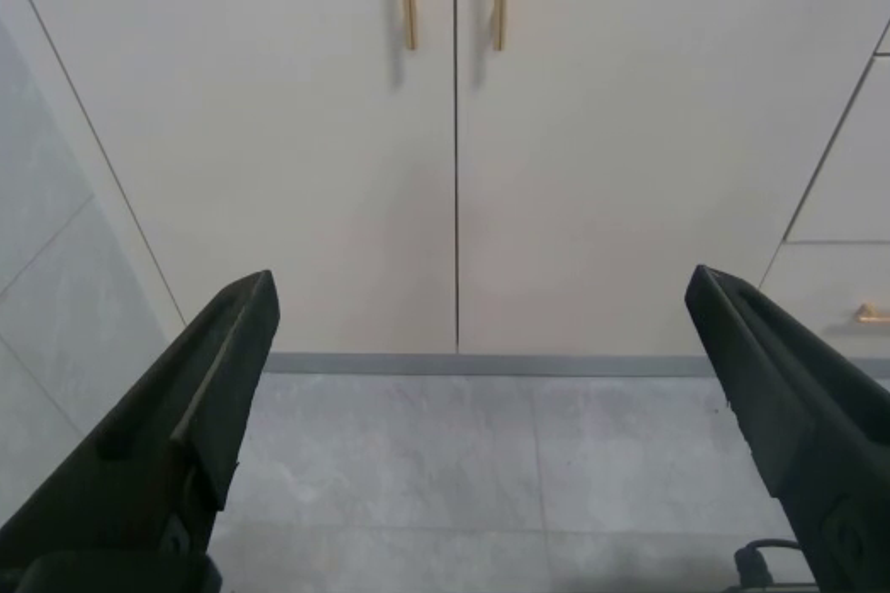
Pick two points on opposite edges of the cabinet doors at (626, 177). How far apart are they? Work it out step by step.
True span ~ 42.5 cm
Edge pixels: (459, 177), (809, 177)
Span in pixels = 809 - 459 = 350 px
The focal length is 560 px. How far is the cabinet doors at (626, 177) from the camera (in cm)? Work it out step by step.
Depth = focal length * true span / span in pixels = 560 * 42.5 / 350 = 68.0 cm
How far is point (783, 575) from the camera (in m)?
0.781
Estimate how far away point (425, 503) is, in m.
0.849
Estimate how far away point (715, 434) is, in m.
0.926
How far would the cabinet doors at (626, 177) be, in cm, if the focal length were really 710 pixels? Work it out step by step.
Depth = focal length * true span / span in pixels = 710 * 42.5 / 350 = 86.2 cm
